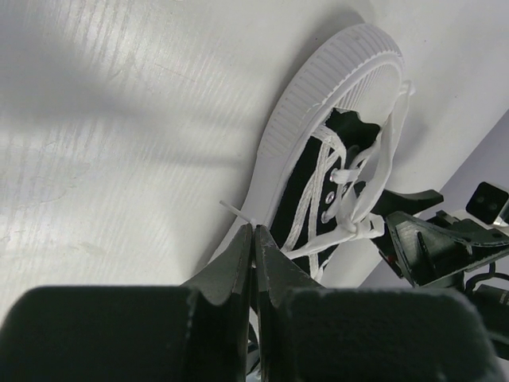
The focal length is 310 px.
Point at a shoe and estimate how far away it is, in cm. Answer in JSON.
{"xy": [339, 113], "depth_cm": 17.6}
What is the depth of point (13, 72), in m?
0.105
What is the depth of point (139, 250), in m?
0.201
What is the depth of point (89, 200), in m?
0.155
